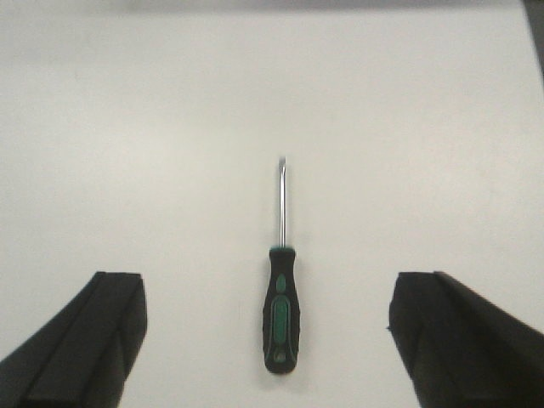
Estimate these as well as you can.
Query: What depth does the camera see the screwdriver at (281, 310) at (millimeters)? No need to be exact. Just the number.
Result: 346
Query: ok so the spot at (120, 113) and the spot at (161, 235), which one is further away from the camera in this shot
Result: spot at (120, 113)
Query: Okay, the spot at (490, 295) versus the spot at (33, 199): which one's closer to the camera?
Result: spot at (490, 295)
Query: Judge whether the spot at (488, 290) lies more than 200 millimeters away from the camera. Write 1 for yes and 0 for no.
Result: 1
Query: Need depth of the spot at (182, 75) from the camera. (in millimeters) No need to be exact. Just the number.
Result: 534
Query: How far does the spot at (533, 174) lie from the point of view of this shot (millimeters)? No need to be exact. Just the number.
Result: 427
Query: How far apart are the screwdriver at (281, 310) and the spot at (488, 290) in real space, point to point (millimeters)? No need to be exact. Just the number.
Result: 188
